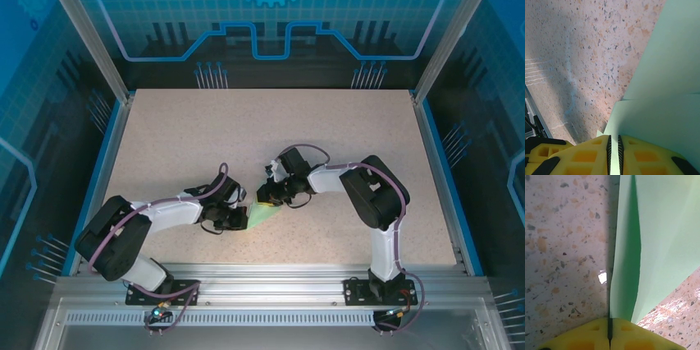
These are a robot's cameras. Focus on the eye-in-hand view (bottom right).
Where do I need to move, side to side and up and down, to be pointing at the paper at (x=623, y=264) in mm? No need to be exact. Write numbers in words.
=> right by six millimetres and up by thirty-one millimetres
how far ahead of the gripper tips is the paper at (x=623, y=264) along its axis
Measure in mm. No need to be exact. Write numbers in words.
=> ten millimetres
